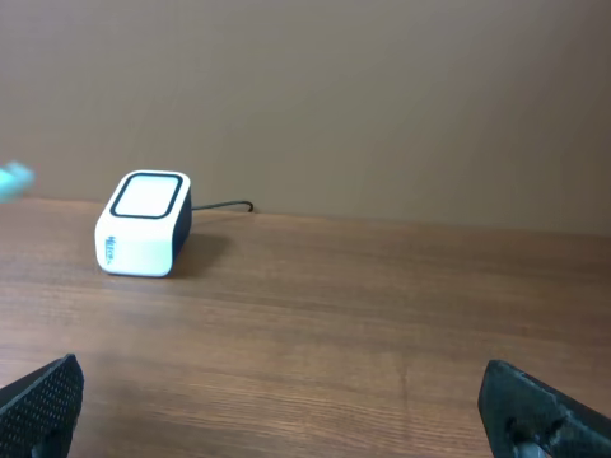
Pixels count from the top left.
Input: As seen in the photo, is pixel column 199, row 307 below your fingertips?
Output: No.
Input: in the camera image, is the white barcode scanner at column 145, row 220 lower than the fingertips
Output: No.
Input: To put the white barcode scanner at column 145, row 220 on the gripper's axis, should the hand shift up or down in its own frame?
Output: You'd move down.
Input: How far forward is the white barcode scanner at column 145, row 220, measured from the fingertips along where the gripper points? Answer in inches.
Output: That'd be 13.5 inches.
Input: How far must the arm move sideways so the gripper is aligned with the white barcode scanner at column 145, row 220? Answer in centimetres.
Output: My estimate is 15.2 centimetres to the left.
